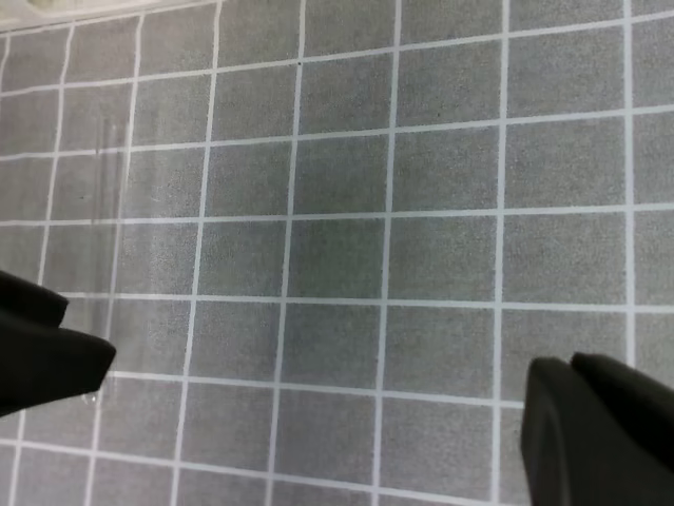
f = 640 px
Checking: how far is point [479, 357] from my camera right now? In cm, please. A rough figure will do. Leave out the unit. 26
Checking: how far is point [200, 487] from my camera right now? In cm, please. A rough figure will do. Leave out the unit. 29
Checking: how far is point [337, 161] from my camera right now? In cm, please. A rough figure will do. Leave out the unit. 30
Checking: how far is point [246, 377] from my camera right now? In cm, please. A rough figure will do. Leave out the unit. 29
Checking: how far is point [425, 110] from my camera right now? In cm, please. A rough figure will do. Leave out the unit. 29
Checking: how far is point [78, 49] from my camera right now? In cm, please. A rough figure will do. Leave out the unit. 36
